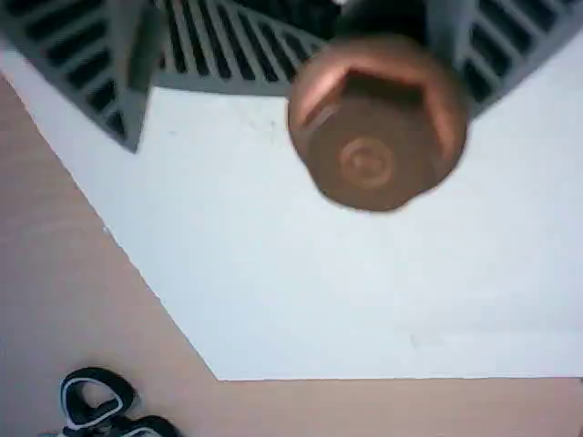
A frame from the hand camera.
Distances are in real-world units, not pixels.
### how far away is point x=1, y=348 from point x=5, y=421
0.039 m

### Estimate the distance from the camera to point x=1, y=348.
0.225 m

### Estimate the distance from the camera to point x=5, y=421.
0.220 m

